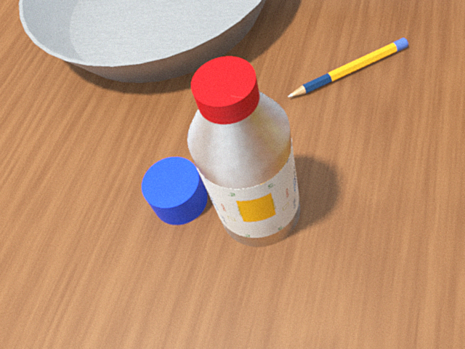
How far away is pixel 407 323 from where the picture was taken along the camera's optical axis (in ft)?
0.88

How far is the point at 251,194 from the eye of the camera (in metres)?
0.25

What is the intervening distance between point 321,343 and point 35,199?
233mm

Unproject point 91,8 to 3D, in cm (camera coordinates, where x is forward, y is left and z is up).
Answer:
(46.7, 13.9, 16.3)

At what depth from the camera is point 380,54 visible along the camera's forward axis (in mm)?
366

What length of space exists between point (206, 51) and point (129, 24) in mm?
113

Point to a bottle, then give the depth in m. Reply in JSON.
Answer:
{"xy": [243, 153], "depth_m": 0.227}

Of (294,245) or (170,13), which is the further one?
(170,13)

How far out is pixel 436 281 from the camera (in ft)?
0.91

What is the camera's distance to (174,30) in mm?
428

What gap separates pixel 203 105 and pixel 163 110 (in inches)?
7.10

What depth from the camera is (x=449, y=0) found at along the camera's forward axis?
0.39m

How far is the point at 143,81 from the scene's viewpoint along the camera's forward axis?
15.77 inches

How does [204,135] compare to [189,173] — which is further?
[189,173]

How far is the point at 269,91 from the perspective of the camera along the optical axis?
0.38m

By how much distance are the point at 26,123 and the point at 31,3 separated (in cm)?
11.4

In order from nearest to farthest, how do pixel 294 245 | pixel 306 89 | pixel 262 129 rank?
pixel 262 129 → pixel 294 245 → pixel 306 89

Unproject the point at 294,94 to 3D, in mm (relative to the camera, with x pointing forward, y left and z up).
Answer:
(363, -47, 61)
